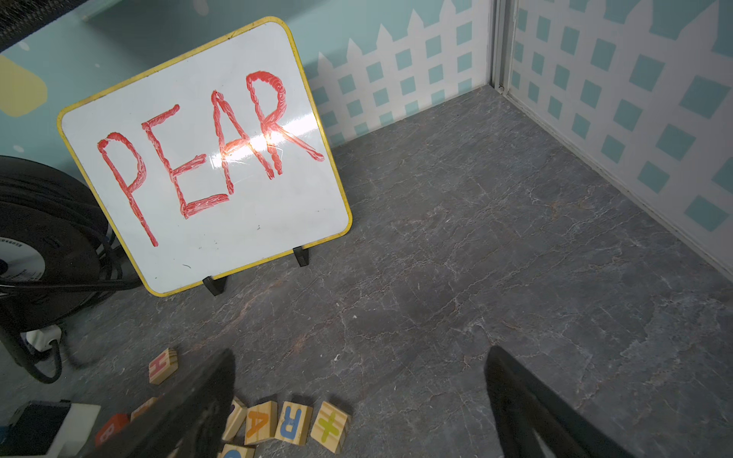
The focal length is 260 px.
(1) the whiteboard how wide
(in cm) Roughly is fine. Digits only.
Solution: 35
